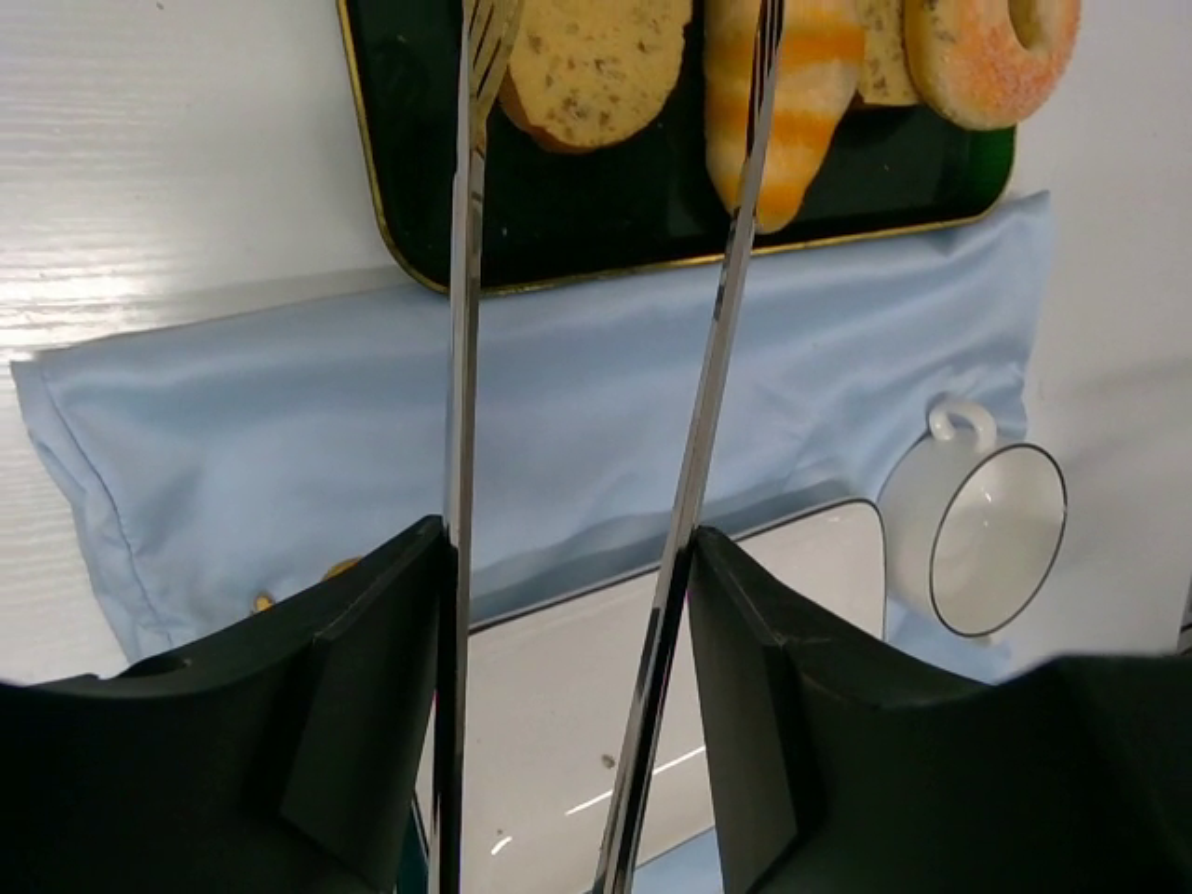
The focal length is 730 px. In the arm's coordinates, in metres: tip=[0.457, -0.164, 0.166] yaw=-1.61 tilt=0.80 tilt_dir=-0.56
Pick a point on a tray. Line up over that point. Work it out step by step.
Tray: at (630, 205)
Going straight down, the gripper lands at: (408, 426)
Offset right in the image: about 0.093 m
Offset up in the image: about 0.084 m
Image right, in the arm's axes = (cos(yaw), sin(yaw)) = (cos(-1.61), sin(-1.61)) = (-0.039, -0.999)
Image up, in the arm's axes = (-sin(yaw), cos(yaw)) = (0.999, -0.039)
Move = offset right * image right + offset up * image up = 0.093 * (-0.039, -0.999) + 0.084 * (0.999, -0.039) = (0.080, -0.096) m
Target = tip + move = (0.457, -0.164) + (0.080, -0.096) = (0.537, -0.260) m
Distance to move = sqrt(0.080^2 + (-0.096)^2) = 0.125 m
Lined up to begin with (within 0.02 m)? 0.125 >= 0.02, so no
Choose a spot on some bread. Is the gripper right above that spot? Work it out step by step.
Bread: at (593, 64)
Going straight down, the gripper lands at: (408, 426)
Offset right in the image: about 0.063 m
Offset up in the image: about 0.127 m
Image right, in the arm's axes = (cos(yaw), sin(yaw)) = (cos(-1.61), sin(-1.61)) = (-0.039, -0.999)
Image up, in the arm's axes = (-sin(yaw), cos(yaw)) = (0.999, -0.039)
Move = offset right * image right + offset up * image up = 0.063 * (-0.039, -0.999) + 0.127 * (0.999, -0.039) = (0.124, -0.068) m
Target = tip + move = (0.457, -0.164) + (0.124, -0.068) = (0.581, -0.232) m
Distance to move = sqrt(0.124^2 + (-0.068)^2) = 0.141 m
Lined up (within 0.02 m)? 0.141 >= 0.02, so no
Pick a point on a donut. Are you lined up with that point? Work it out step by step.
Donut: at (988, 56)
Going straight down, the gripper lands at: (408, 426)
Offset right in the image: about 0.223 m
Offset up in the image: about 0.144 m
Image right, in the arm's axes = (cos(yaw), sin(yaw)) = (cos(-1.61), sin(-1.61)) = (-0.039, -0.999)
Image up, in the arm's axes = (-sin(yaw), cos(yaw)) = (0.999, -0.039)
Move = offset right * image right + offset up * image up = 0.223 * (-0.039, -0.999) + 0.144 * (0.999, -0.039) = (0.135, -0.228) m
Target = tip + move = (0.457, -0.164) + (0.135, -0.228) = (0.592, -0.392) m
Distance to move = sqrt(0.135^2 + (-0.228)^2) = 0.265 m
Lined up (within 0.02 m)? 0.265 >= 0.02, so no
